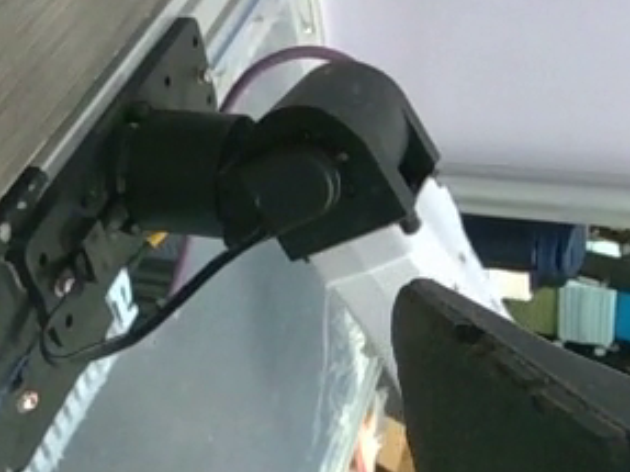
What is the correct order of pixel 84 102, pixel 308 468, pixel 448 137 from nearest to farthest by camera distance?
pixel 84 102, pixel 448 137, pixel 308 468

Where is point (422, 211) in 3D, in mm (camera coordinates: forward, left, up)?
(437, -45, 11)

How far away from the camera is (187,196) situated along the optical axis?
0.450m

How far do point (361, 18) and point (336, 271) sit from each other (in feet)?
1.217

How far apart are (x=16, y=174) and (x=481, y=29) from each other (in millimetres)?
437

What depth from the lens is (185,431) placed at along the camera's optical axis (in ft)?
1.971

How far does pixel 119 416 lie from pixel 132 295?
0.068 m

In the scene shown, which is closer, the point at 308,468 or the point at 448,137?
the point at 448,137

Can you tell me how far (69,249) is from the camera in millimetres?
434

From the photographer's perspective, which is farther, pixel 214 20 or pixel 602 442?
pixel 214 20

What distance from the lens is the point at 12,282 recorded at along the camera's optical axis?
40.5 cm

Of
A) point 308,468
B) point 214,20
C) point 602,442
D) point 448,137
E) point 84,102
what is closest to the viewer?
point 602,442

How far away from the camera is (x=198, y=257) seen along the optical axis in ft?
1.864

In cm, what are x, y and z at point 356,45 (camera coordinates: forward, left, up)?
(77.4, -3.0, 15.4)

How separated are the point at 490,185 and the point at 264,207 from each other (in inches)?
16.09

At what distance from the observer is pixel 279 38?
2.209 ft

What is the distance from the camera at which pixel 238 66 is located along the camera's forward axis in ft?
2.018

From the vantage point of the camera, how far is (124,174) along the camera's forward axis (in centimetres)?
45.9

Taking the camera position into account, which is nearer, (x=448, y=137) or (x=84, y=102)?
(x=84, y=102)

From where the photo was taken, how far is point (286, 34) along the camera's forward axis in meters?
0.685

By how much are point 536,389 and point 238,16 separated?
20.93 inches

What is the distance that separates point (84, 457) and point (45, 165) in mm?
159

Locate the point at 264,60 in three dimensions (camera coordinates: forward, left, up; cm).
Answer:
(64.7, 3.6, 12.0)
